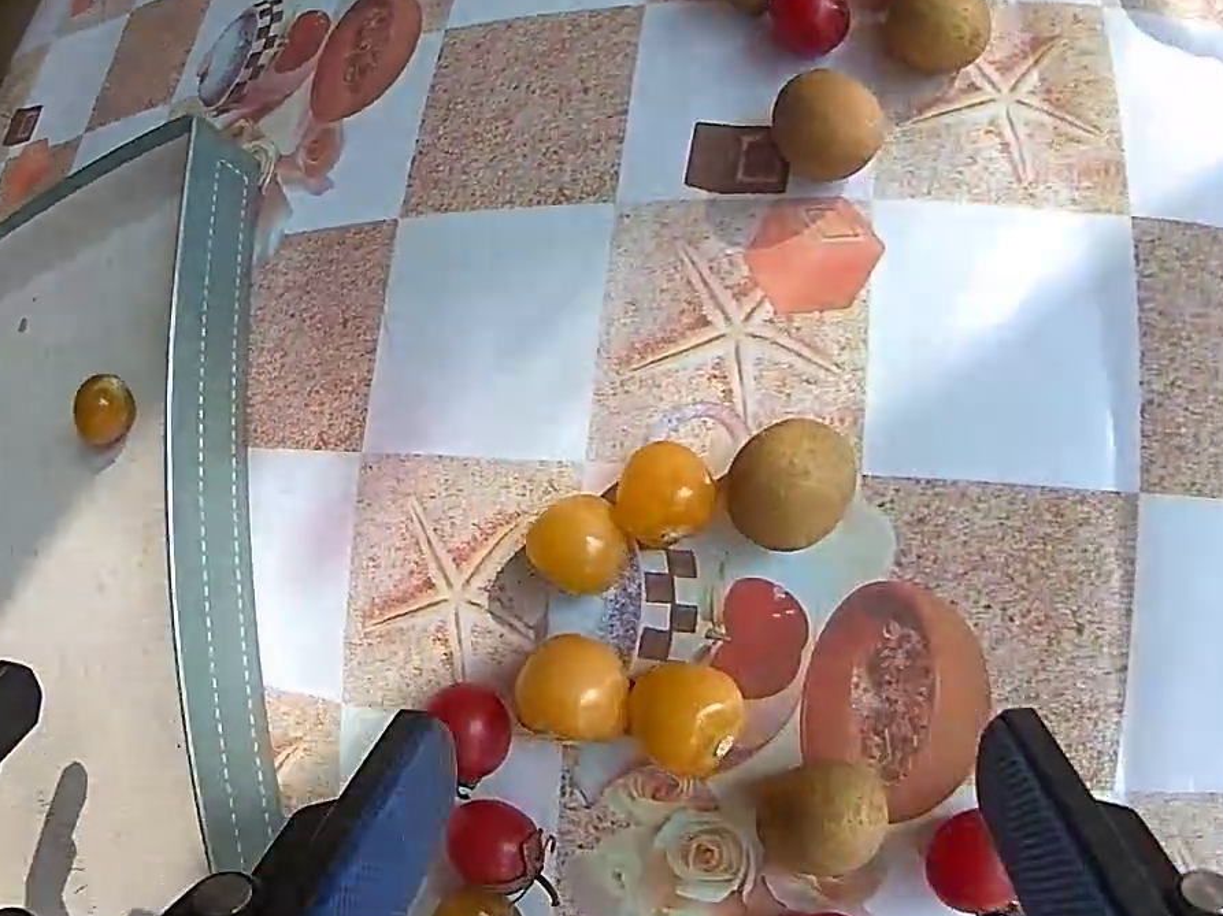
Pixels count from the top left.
**For a two-finger grasp, how wide is the brown round fruit? Give it in millimeters.**
26

**What's the camera's distance to the brown round fruit? Give it in millimeters.**
155

